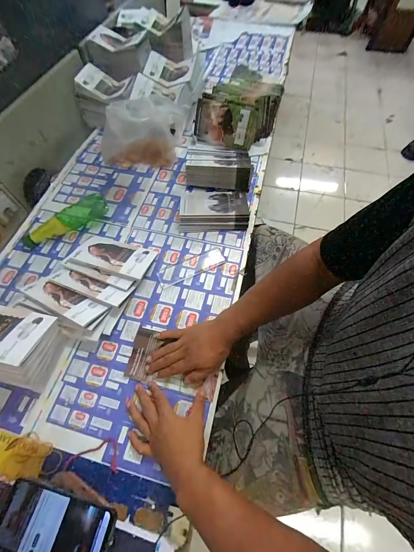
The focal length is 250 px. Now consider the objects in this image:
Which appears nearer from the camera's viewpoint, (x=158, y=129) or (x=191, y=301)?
(x=191, y=301)

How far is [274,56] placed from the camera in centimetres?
110.0

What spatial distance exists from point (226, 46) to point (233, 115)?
726 millimetres

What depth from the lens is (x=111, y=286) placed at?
548mm

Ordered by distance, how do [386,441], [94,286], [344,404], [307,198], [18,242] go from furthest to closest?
[307,198] → [18,242] → [94,286] → [344,404] → [386,441]

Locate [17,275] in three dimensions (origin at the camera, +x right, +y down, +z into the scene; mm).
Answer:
(-455, 0, 596)

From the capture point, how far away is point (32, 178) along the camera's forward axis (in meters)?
0.724

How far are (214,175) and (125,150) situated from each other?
0.281 metres

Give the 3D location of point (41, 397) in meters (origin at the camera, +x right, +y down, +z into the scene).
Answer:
(-0.313, 0.229, 0.468)

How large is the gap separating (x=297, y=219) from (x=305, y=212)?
0.090 metres

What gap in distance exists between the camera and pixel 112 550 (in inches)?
14.36

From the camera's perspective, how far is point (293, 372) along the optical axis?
0.443m

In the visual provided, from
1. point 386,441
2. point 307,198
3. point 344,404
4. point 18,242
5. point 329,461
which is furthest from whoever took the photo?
point 307,198

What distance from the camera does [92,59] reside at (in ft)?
2.996

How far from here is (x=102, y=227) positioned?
653 mm

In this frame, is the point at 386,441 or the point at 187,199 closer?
the point at 386,441

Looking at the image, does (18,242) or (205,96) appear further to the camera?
(205,96)

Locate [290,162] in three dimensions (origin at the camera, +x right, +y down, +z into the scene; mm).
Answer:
(626, -854, 1863)

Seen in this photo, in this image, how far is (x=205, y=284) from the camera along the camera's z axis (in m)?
0.568

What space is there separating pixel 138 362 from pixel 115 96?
82.4 cm

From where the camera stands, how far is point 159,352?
1.580 ft

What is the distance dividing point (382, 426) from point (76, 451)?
1.511 ft

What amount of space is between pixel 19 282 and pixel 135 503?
51.6 cm
